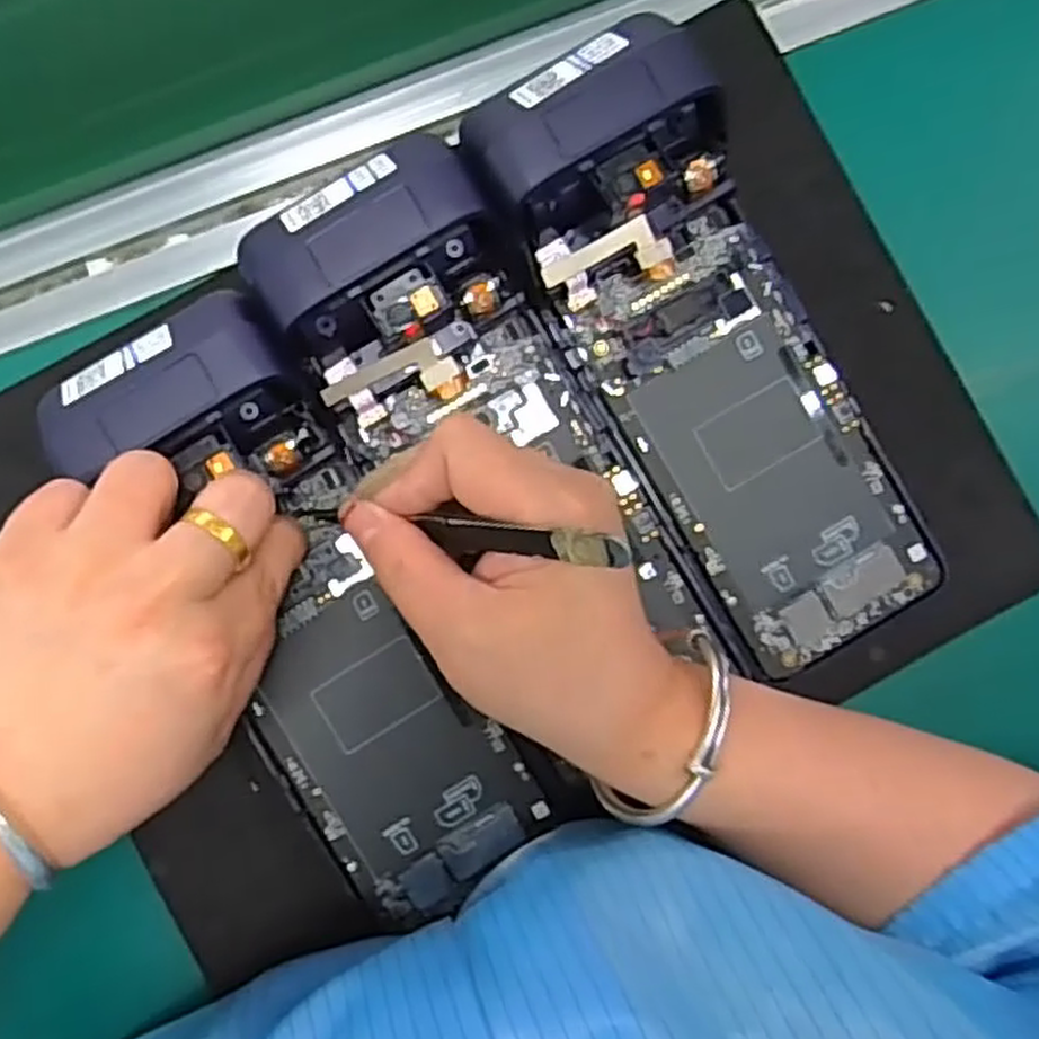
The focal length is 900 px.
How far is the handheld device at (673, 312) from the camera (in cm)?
31.3
